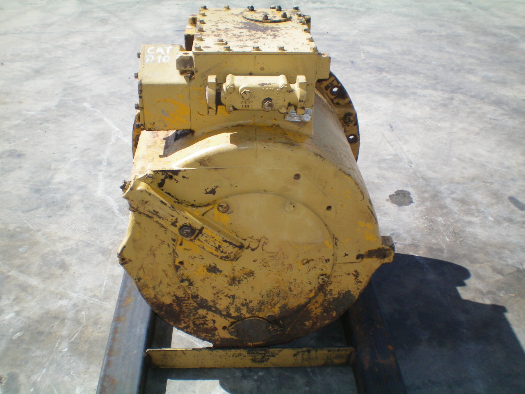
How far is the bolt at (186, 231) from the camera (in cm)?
158.9
